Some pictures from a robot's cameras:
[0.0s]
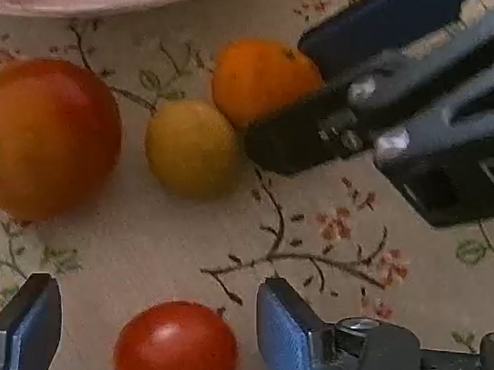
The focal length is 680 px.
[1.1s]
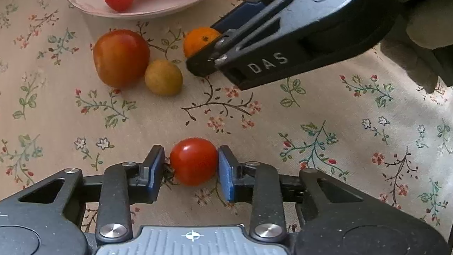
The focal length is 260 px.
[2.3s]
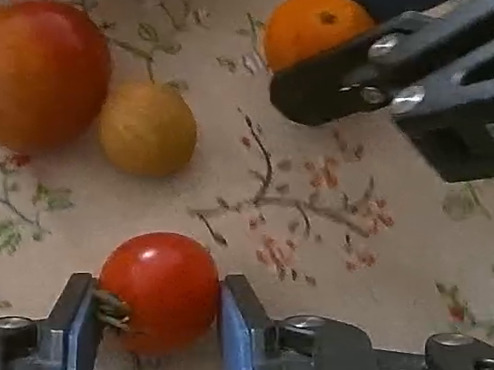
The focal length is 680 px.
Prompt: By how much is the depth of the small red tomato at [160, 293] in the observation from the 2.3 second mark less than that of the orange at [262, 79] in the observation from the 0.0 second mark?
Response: 1.6 inches

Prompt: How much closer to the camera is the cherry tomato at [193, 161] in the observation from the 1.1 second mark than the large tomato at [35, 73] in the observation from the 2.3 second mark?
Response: 1.2 inches

